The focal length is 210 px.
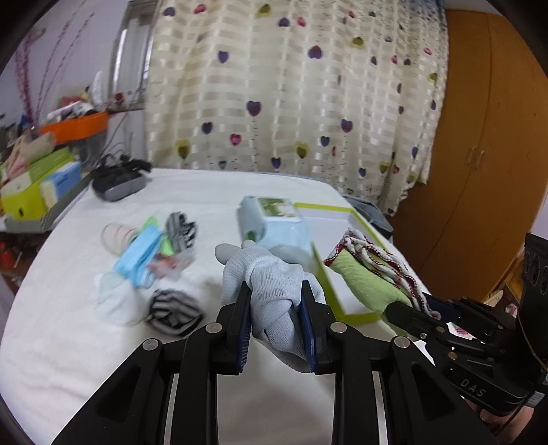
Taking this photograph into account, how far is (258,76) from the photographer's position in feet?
1.990

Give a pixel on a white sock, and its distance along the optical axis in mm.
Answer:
(113, 301), 174 mm

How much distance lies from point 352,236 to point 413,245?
1089 millimetres

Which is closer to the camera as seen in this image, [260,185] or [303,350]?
[303,350]

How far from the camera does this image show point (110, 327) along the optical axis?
0.177 meters

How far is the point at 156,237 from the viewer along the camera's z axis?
10.10 inches

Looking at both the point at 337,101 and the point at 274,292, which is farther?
the point at 337,101

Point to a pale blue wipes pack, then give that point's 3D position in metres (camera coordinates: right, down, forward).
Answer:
(274, 223), at (0.001, -0.014, 0.302)

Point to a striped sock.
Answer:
(173, 310)

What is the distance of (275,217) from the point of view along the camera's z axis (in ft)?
1.011

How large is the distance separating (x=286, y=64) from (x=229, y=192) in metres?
0.504

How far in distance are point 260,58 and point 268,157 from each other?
39.6 cm

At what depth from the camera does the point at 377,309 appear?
0.143m

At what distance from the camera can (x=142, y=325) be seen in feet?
0.648

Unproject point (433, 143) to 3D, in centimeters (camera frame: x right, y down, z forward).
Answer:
(83.2, -46.4, 78.8)

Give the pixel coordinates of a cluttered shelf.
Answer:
(38, 178)

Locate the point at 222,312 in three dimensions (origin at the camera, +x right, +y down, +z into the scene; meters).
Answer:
(-0.023, 0.036, 0.089)

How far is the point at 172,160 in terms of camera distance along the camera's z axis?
0.647 m

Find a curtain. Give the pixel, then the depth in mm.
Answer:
(291, 86), 631 mm

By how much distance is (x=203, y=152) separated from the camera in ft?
2.257

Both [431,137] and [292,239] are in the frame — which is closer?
[292,239]

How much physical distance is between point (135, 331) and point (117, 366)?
0.169 ft
